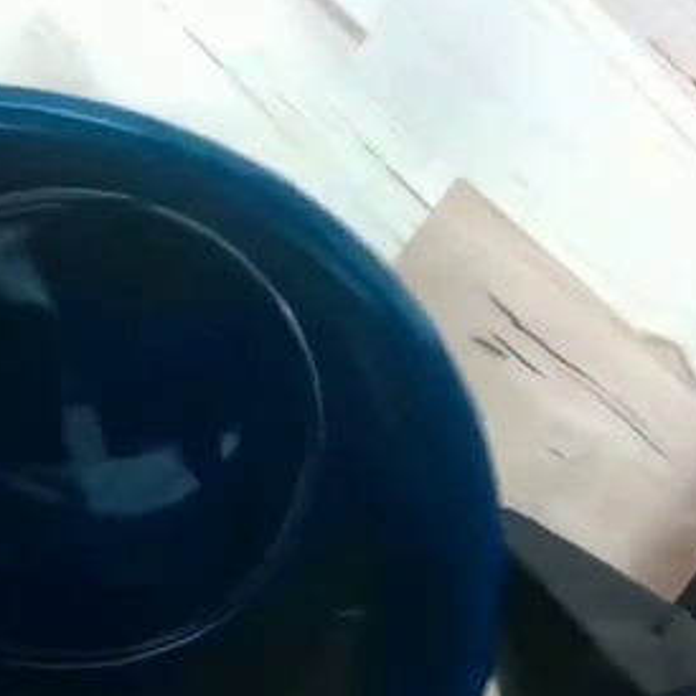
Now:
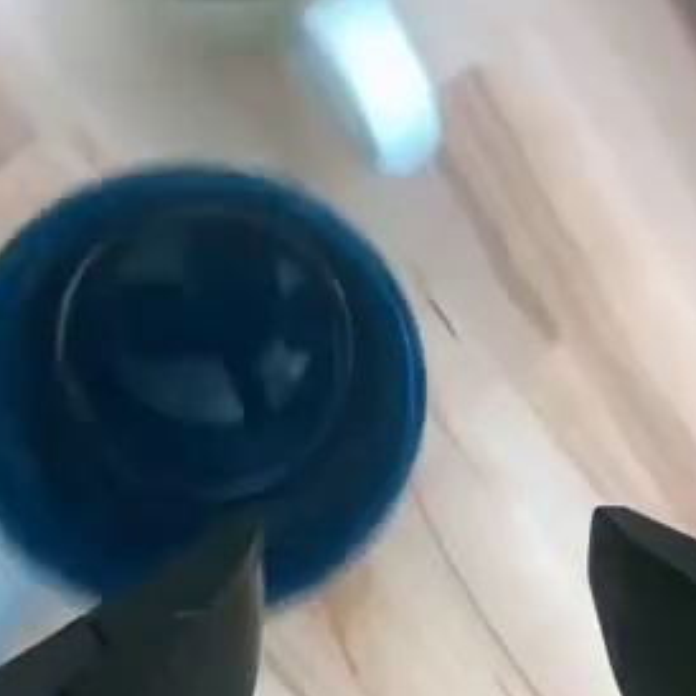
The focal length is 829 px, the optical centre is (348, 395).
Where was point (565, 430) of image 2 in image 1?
out of view
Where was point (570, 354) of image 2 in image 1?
out of view
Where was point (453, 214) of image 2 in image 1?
out of view
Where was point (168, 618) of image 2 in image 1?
on the gripper
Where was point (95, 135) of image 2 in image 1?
out of view
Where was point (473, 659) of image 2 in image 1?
out of view
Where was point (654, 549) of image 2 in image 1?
on the gripper
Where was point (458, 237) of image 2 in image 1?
out of view
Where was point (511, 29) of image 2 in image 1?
out of view
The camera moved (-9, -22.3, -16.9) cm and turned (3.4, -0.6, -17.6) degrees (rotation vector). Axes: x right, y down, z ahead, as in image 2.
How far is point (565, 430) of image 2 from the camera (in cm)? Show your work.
In image 1: out of view, so can't triangulate
Depth by eye ≈ 29.2 cm
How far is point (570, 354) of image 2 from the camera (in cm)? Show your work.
In image 1: out of view, so can't triangulate
Depth by eye ≈ 28.6 cm
